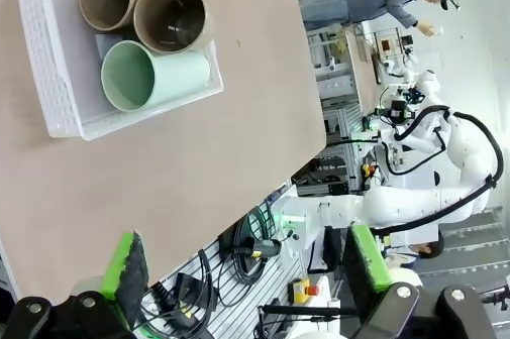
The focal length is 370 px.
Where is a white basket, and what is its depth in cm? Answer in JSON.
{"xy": [61, 92], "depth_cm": 34.2}
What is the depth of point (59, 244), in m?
0.35
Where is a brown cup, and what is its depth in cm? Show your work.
Pixel: (171, 18)
Endpoints: (133, 22), (205, 10)
Apparent size = sqrt((205 - 133)^2 + (22 - 10)^2) = 73 px
Actual size: about 8.3 cm
Distance = focal length * actual size / apparent size = 370 * 8.3 / 73 = 42.1 cm
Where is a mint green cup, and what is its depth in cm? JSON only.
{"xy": [139, 79], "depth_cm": 44.8}
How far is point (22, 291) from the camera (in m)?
0.30
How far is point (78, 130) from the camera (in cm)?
33.7
